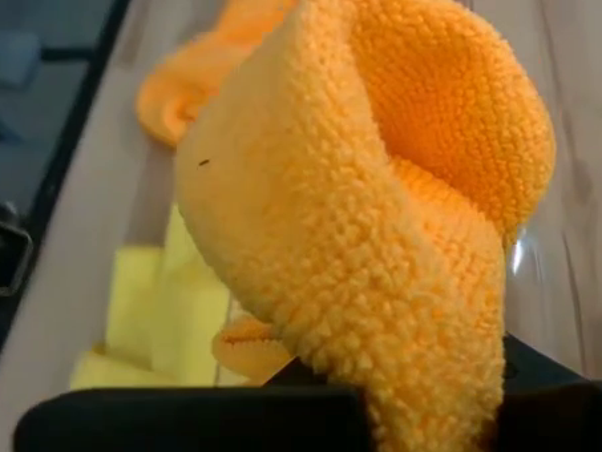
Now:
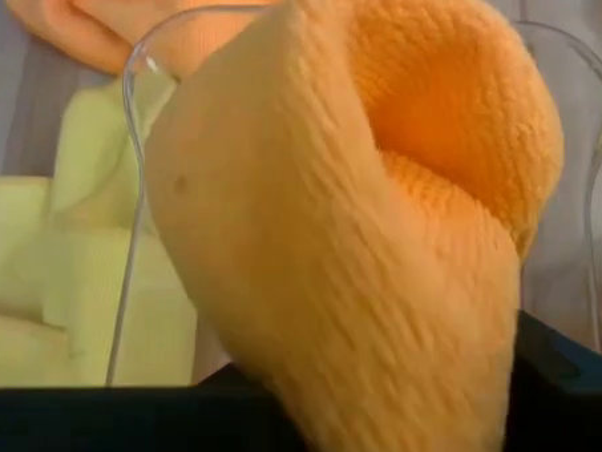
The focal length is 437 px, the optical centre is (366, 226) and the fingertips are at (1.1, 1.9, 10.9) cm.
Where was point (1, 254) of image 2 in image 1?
[122, 309]
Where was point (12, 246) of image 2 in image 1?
[131, 301]
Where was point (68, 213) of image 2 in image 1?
[176, 273]
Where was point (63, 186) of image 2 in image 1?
[172, 252]
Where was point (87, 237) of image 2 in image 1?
[193, 289]
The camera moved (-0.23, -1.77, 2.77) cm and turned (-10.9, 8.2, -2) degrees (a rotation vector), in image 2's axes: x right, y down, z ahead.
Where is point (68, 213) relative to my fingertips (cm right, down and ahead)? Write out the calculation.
Same point in image 1: (176, 273)
Lens distortion: small
With the camera's turn undone = (176, 273) rotated by (10.9, -8.2, 2) degrees = (96, 182)
Disparity in y = 182 − 213 = -31 px
Pixels from centre = 182 − 226 = -44 px
Depth = (focal length × move down − pixels from centre × move ahead) ÷ disparity = (437 × (-1.77) − (-44) × 2.77) ÷ (-31) = (-773.49 − (-121.88)) ÷ (-31) = -651.61 ÷ (-31) = 21.0 cm
Right of the camera ≈ -14.5 cm
Down from the camera ≈ -0.7 cm
Offset = (right, down, depth) − fingertips = (-14.5, -0.7, 21.0) − (1.1, 1.9, 10.9) = (-15.6, -2.6, 10.1) cm
Between the fingers? no
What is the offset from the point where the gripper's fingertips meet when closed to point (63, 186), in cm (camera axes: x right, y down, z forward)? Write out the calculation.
Same point in image 1: (172, 252)
Lens distortion: small, but there's too little parallax to triangulate reliably
Depth by eye ≈ 22.7 cm
Right of the camera ≈ -16.0 cm
Down from the camera ≈ -2.1 cm
Offset = (right, down, depth) − fingertips = (-16.0, -2.1, 22.7) − (1.1, 1.9, 10.9) = (-17.1, -4.0, 11.8) cm
Between the fingers? no
